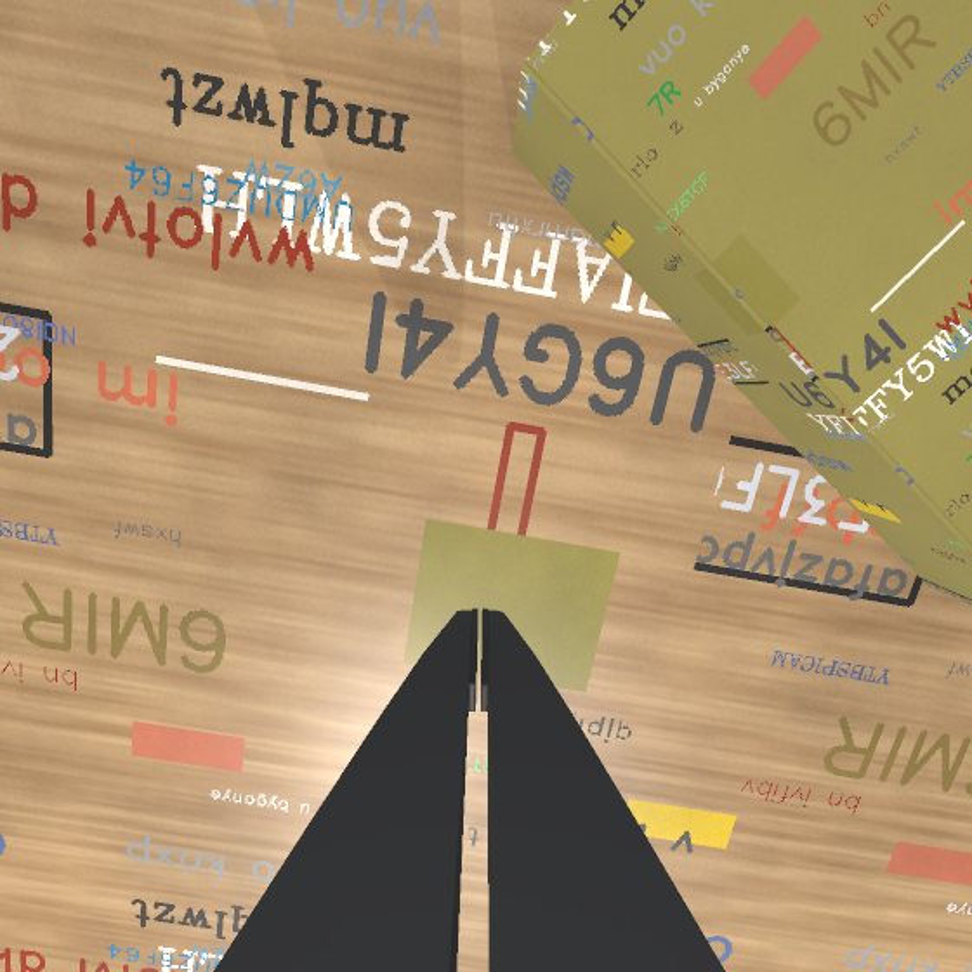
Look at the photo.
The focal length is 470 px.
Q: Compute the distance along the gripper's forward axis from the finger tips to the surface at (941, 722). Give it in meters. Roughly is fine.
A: About 0.05 m
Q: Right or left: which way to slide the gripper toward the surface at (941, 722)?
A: Right
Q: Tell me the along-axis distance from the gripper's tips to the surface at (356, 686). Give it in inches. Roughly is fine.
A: About 2 in
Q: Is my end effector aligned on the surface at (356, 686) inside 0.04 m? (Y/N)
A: N
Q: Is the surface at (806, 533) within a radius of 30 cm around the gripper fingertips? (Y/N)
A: Y
